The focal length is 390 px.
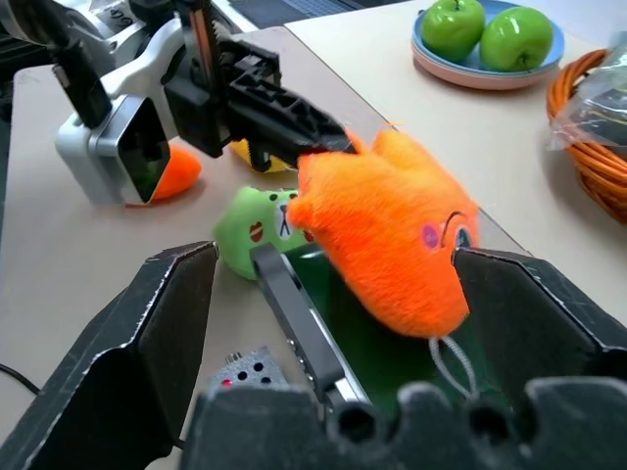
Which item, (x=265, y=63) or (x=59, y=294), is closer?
(x=265, y=63)

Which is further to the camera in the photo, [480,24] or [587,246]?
[480,24]

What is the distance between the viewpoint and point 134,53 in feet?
0.68

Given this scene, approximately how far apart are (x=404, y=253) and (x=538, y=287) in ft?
0.30

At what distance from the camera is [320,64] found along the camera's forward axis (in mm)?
536

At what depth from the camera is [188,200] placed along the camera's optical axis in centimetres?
35.1

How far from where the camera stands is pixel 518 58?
44.4 cm

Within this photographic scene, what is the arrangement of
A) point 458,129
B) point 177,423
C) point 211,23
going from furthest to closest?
point 458,129, point 211,23, point 177,423

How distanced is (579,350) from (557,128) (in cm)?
31.2

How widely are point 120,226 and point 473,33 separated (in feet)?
1.49

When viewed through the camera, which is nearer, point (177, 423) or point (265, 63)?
point (177, 423)

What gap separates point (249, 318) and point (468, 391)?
5.82 inches

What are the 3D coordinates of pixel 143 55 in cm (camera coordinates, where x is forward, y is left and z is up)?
(18.6, 7.9, 8.6)

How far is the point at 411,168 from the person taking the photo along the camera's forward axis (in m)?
0.18

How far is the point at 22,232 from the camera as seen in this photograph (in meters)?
0.33

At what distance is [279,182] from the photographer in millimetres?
367

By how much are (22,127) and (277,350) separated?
1.333 ft

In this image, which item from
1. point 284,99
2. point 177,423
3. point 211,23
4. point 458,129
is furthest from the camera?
point 458,129

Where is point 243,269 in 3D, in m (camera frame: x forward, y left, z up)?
(0.268, 0.044, -0.025)

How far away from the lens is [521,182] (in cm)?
36.2

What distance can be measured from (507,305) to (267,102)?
150mm

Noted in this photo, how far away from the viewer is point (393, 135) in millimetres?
198

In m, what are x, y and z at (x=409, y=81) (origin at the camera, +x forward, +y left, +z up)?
(0.499, -0.131, 0.196)
